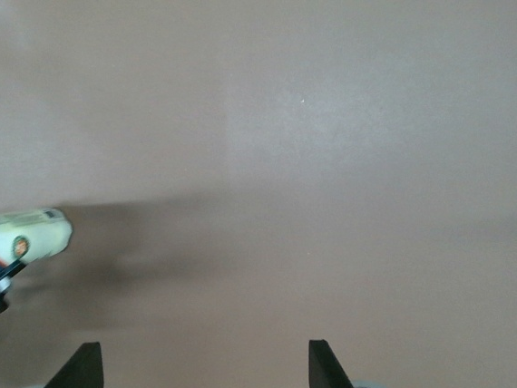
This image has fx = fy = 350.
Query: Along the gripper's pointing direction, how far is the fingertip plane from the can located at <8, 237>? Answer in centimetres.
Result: 24.5 cm
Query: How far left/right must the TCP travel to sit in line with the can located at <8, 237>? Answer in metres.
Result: 0.242 m to the left
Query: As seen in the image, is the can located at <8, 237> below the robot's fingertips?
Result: no
